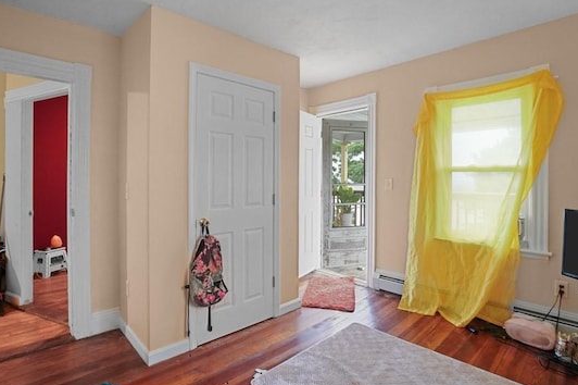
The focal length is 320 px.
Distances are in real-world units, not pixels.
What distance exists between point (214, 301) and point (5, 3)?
100 inches

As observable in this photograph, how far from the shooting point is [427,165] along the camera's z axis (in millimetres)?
3201

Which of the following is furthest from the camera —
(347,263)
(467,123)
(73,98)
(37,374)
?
(347,263)

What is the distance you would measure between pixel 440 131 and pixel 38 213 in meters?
4.83

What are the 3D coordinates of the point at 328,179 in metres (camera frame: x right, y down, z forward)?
(0.63, -0.20, 5.28)

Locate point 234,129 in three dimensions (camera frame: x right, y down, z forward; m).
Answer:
(-0.46, -0.52, 2.65)

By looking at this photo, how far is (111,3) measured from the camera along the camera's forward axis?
84.8 inches

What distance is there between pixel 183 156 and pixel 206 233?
617 millimetres

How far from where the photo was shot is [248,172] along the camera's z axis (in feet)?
9.07

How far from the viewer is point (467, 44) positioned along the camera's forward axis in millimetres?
3043

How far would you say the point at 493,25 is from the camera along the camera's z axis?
106 inches

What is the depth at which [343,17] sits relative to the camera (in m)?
2.46

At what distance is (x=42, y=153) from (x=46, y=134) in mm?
256

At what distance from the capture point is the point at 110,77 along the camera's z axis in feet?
8.62

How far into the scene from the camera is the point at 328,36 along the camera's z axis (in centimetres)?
277

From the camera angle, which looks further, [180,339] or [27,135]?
[27,135]

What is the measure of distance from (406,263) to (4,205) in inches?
168

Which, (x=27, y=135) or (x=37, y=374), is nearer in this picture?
(x=37, y=374)

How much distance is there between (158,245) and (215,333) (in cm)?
89

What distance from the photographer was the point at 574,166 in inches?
101

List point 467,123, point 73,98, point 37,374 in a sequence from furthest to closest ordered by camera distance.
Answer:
point 467,123
point 73,98
point 37,374

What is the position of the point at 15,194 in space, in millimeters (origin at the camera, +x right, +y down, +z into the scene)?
(-2719, 18, 3066)

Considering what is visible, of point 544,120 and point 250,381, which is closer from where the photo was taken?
point 250,381
